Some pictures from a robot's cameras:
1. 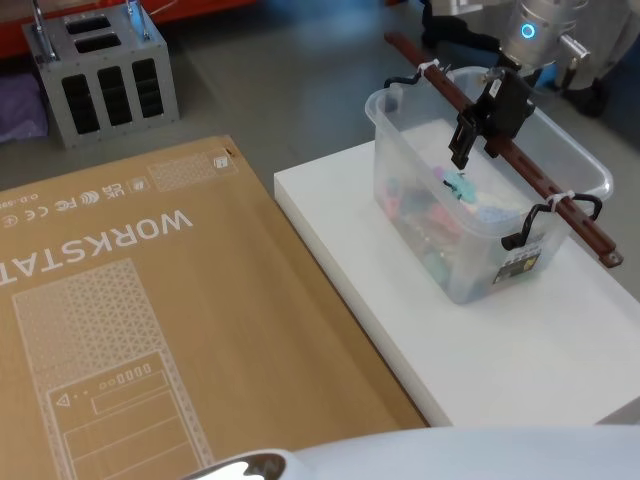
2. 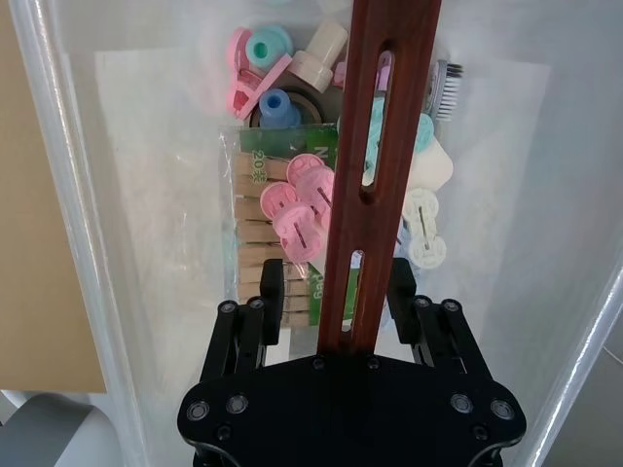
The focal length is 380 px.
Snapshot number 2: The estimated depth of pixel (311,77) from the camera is 231 mm.
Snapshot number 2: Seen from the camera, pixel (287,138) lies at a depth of 244 mm.
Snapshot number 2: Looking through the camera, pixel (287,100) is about 231 mm away.
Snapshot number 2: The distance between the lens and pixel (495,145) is 260 mm.
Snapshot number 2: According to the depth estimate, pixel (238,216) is 263 mm from the camera.
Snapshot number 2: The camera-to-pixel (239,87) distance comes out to 235 mm.
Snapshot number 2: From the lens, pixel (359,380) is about 117 mm away.
